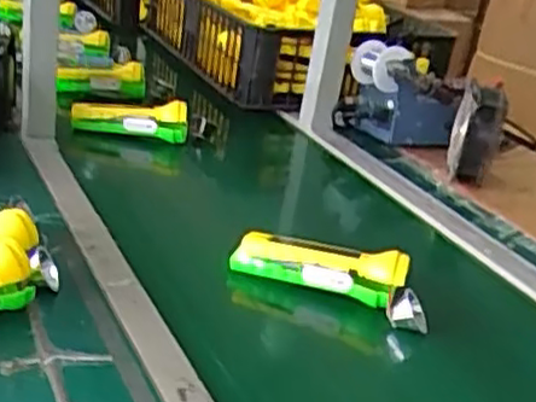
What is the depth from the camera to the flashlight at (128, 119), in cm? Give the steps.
Edges: (70, 121), (188, 121)
Physical size parallel to the image plane ~ 16.0 cm
Size in the image = 188 - 70 = 118 px
Focal length ~ 810 px
Depth = focal length * physical size / size in the image = 810 * 16.0 / 118 = 109.8 cm
